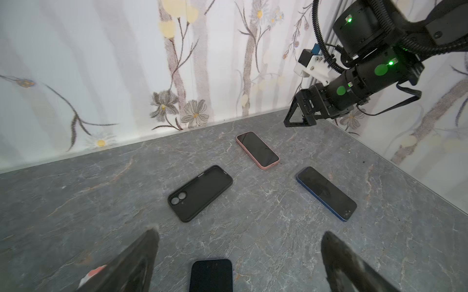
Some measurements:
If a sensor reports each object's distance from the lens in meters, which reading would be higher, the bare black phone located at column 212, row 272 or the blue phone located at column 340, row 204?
the blue phone
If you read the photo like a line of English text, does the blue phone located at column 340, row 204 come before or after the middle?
after
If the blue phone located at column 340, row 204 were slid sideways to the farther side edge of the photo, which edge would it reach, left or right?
left
